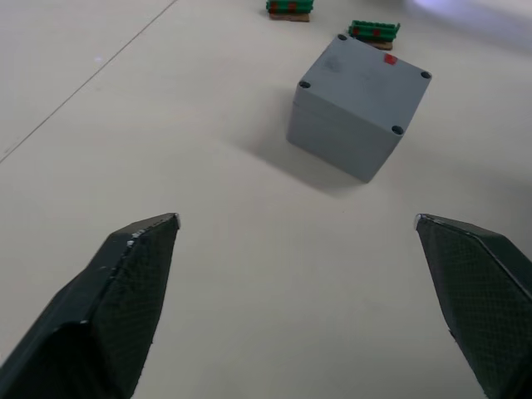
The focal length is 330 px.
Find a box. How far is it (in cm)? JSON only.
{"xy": [359, 107], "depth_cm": 22.1}
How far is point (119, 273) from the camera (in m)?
0.062
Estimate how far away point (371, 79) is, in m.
0.235
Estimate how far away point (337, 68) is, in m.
0.237
